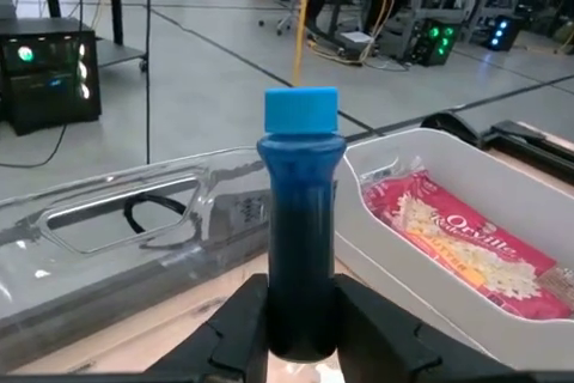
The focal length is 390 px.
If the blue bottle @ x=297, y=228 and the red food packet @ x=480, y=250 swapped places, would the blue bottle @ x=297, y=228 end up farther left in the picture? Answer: No.
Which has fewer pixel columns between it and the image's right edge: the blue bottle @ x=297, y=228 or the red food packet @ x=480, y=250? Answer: The red food packet.
